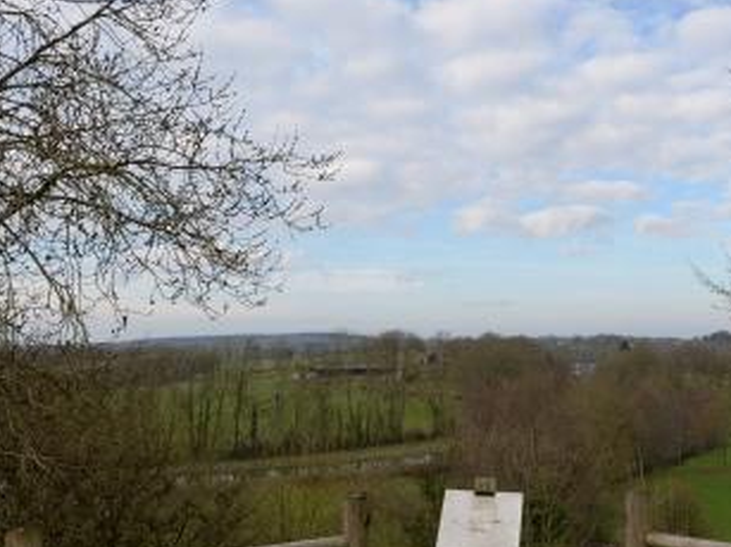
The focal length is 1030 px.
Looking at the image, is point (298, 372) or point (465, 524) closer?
point (465, 524)

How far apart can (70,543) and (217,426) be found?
17663mm

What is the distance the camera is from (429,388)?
57.1 meters

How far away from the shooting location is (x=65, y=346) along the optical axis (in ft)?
30.7

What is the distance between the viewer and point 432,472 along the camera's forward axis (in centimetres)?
3202

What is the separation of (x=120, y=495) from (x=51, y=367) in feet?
32.0

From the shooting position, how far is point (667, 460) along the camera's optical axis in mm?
43495

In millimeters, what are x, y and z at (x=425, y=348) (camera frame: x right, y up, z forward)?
(3696, -4555, 62674)

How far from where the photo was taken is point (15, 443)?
404 inches

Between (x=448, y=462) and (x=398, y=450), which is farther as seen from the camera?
(x=398, y=450)

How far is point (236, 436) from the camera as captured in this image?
39.6 meters

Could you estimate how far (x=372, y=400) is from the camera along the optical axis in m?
54.5

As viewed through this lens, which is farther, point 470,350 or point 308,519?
point 470,350

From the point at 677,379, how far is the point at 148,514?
100ft

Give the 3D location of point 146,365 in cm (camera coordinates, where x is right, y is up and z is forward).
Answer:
(-286, -122, 1431)

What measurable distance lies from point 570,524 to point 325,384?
27.9 metres

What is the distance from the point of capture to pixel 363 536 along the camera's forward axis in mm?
5826

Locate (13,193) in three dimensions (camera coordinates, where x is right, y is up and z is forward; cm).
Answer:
(-287, 67, 900)

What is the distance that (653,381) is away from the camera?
4612cm

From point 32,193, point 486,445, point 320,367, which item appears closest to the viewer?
point 32,193

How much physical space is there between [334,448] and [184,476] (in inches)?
1051

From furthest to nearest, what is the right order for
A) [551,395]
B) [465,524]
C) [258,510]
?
1. [551,395]
2. [258,510]
3. [465,524]

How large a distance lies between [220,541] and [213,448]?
31.7 feet
